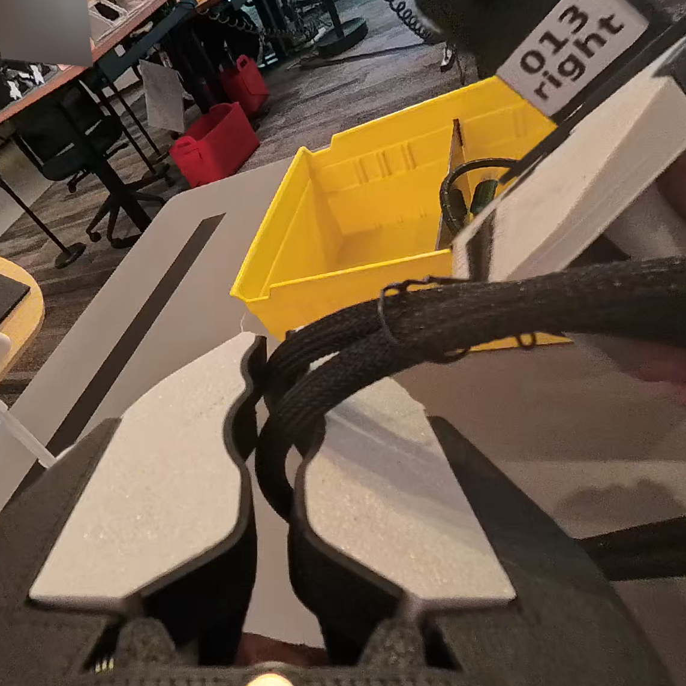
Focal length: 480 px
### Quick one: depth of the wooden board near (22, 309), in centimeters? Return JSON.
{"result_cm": 33.8}

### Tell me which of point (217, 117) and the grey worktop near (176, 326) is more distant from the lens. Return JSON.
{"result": "point (217, 117)"}

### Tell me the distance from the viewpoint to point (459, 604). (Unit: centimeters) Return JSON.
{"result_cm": 6.3}

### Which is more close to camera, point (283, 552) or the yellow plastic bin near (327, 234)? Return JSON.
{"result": "point (283, 552)"}

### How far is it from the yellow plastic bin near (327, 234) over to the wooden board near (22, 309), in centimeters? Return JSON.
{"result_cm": 29.0}

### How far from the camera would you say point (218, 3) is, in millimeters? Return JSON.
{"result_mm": 2943}

